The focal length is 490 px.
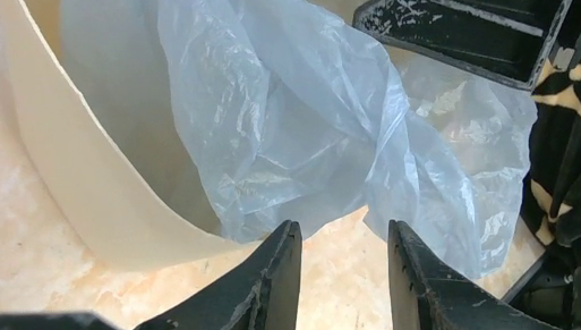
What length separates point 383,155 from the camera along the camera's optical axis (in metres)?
0.16

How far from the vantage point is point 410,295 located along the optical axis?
95 mm

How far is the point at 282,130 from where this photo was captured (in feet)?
0.55

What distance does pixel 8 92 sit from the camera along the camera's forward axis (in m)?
0.42

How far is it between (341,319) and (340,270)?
0.05 meters

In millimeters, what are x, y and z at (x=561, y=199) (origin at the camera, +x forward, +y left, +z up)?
(609, -357, -45)

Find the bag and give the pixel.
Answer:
(285, 111)

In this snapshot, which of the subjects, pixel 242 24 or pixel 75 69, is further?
pixel 75 69

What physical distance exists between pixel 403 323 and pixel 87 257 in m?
0.36

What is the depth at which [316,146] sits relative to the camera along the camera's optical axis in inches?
6.57

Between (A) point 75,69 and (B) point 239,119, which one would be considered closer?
(B) point 239,119

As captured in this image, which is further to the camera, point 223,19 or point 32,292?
point 32,292

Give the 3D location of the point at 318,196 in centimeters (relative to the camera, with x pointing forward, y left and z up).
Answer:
(17.1, -1.0, -1.1)

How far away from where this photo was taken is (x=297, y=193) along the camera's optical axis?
172 millimetres

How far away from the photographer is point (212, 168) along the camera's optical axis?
176 millimetres

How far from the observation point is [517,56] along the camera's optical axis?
19.6 cm

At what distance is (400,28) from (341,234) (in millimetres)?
351

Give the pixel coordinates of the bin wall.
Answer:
[70, 162]

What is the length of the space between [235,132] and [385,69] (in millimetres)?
55
